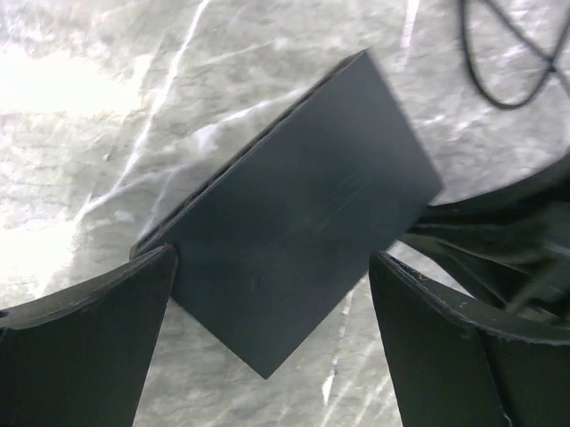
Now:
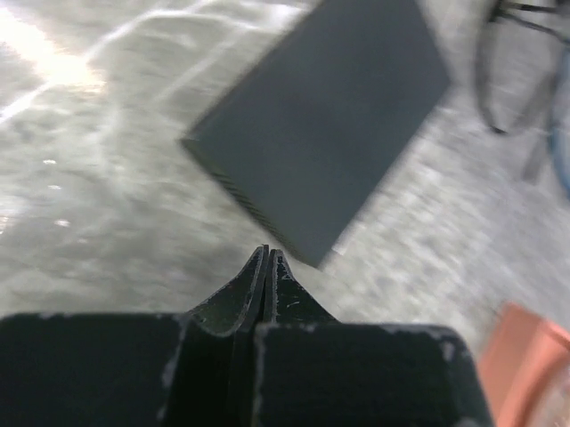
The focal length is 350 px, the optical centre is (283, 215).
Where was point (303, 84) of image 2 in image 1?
[241, 216]
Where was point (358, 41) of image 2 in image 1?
[287, 140]
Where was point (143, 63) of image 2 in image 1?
[95, 254]
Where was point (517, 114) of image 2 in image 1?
[536, 69]
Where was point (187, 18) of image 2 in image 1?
[115, 195]
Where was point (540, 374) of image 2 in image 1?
out of view
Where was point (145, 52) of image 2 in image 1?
[92, 244]
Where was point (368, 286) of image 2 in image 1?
hidden
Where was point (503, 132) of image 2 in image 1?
[519, 101]
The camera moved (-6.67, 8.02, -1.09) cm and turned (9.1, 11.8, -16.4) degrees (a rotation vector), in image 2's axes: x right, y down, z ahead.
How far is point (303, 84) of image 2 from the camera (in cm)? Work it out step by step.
Same point in image 1: (241, 216)
Lens distortion: small
Corrected for the turn = (241, 216) rotated by (-9.1, -11.8, 16.4) degrees = (158, 249)
Parallax in y = 249 - 84 = 165 px
Pixels from centre = 249 - 215 = 34 px
Depth = (focal length * move down - pixels from centre * move ahead) / parallax = (350 * 8.02 - 34 * (-1.09)) / 165 = (2807 - (-37.06)) / 165 = 2844.06 / 165 = 17.2 cm
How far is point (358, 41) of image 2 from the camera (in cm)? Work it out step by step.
Same point in image 1: (287, 140)
Lens distortion: small
Corrected for the turn = (287, 140) rotated by (-9.1, -11.8, 16.4) degrees = (229, 189)
Parallax in y = 189 - 41 = 148 px
Pixels from centre = 189 - 215 = -26 px
Depth = (focal length * move down - pixels from centre * move ahead) / parallax = (350 * 8.02 - (-26) * (-1.09)) / 148 = (2807 - 28.34) / 148 = 2778.66 / 148 = 18.8 cm
